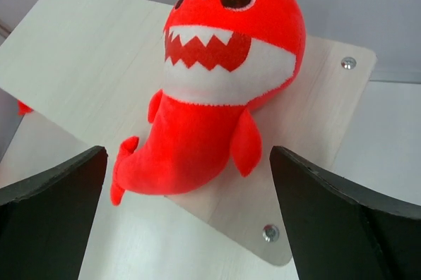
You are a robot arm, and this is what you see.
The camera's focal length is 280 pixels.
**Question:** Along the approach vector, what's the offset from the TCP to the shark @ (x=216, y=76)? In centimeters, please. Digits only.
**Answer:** 6

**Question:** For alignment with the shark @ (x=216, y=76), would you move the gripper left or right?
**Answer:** right

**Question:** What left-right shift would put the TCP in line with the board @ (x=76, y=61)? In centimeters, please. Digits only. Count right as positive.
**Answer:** -15

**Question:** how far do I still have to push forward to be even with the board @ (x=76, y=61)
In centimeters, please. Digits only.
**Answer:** 21

